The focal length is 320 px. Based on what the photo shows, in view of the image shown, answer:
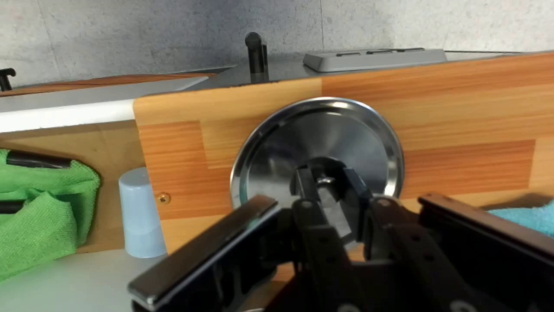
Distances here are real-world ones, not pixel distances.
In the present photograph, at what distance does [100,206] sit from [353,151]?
24.4 cm

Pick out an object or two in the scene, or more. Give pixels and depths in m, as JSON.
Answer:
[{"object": "counter", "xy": [468, 129], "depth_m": 0.175}]

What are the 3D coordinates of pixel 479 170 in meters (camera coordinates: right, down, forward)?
(0.116, 0.008, 0.182)

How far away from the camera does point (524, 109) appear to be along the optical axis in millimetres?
170

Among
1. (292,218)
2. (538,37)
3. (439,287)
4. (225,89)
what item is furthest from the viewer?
(538,37)

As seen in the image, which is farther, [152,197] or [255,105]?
[152,197]

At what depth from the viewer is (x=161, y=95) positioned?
0.572 feet

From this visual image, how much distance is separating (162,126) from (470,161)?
17.6 cm

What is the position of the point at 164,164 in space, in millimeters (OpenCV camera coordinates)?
(-66, 4, 186)

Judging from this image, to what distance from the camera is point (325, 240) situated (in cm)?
9.6

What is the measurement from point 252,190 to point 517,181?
154mm

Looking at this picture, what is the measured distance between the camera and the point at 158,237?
0.262m

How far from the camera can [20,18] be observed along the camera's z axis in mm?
726

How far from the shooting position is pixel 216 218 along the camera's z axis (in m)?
0.197

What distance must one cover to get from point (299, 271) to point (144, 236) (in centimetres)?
20.4

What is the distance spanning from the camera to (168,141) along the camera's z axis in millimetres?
182

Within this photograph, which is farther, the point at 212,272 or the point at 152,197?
the point at 152,197

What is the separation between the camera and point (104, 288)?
0.866 feet
